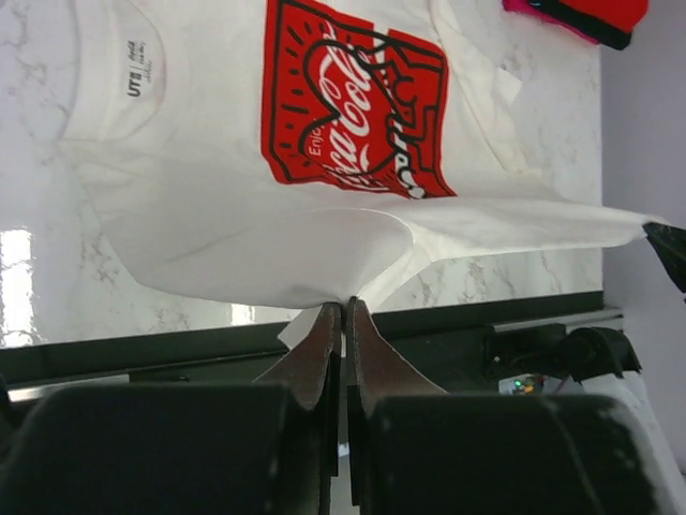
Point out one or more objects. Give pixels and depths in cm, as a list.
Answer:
- cloth (214, 204): 41.4 cm

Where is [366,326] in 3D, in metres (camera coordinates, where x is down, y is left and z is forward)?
(0.018, -0.005, 0.116)

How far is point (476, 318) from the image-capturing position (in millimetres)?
616

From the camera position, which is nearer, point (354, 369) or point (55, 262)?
point (354, 369)

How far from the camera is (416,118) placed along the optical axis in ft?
1.80

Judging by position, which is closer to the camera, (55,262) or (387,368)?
(387,368)

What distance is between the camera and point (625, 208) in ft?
2.67

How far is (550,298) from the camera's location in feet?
2.33

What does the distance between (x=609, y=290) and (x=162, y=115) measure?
0.84 m

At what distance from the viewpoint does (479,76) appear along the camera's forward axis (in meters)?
0.61

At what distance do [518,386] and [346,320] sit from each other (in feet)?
2.04

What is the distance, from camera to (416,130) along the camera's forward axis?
1.803ft

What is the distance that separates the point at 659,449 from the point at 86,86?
2.373ft

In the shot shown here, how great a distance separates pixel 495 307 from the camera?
639mm

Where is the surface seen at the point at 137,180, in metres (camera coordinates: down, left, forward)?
(-0.072, 0.193, 0.381)

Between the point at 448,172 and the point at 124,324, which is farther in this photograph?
the point at 448,172

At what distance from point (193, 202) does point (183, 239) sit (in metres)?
0.04

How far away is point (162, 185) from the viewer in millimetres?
392
